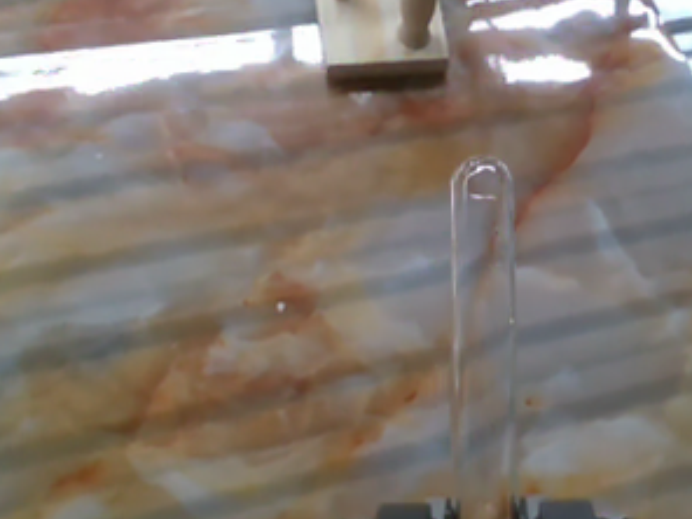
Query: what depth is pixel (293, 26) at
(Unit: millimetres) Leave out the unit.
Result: 557
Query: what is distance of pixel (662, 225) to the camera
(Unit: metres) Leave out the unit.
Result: 0.505
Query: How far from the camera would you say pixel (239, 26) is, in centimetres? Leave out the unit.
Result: 55.5
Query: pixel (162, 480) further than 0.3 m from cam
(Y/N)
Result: Y.
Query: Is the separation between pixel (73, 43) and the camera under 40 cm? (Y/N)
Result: N.
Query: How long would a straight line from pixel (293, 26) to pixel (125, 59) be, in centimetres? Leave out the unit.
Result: 8.5
